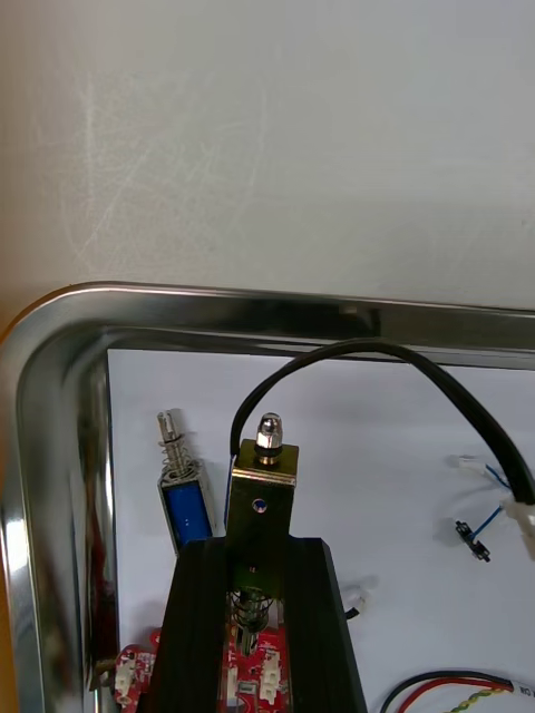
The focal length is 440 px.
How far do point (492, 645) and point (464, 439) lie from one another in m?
0.096

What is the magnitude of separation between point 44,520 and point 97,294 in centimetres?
7.9

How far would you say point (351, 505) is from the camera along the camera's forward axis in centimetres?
16.4

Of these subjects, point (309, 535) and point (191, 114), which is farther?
point (309, 535)

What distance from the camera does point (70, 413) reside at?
14.6cm

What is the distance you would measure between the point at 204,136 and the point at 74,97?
0.135 ft

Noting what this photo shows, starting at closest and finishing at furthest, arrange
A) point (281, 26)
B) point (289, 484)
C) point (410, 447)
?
point (289, 484) → point (281, 26) → point (410, 447)

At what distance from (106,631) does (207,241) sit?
0.528ft

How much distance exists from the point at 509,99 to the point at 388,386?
0.319 feet

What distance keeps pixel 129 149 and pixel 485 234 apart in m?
0.117

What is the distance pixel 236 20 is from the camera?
127mm

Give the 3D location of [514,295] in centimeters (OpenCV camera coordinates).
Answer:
(8.7, -1.7, 14.7)

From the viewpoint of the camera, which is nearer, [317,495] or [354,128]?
[354,128]

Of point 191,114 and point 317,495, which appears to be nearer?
point 191,114

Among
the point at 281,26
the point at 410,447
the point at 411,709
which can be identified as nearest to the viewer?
the point at 281,26

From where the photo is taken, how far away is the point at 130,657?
168mm

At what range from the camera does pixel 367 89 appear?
0.433ft

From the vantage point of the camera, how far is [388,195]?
13.9cm

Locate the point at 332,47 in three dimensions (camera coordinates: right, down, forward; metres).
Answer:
(0.023, -0.089, 0.129)

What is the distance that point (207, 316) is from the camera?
0.388 feet

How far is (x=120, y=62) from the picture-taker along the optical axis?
0.427ft

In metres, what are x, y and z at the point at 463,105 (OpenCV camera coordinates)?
(0.063, -0.074, 0.133)

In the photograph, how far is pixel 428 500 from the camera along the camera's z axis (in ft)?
0.537
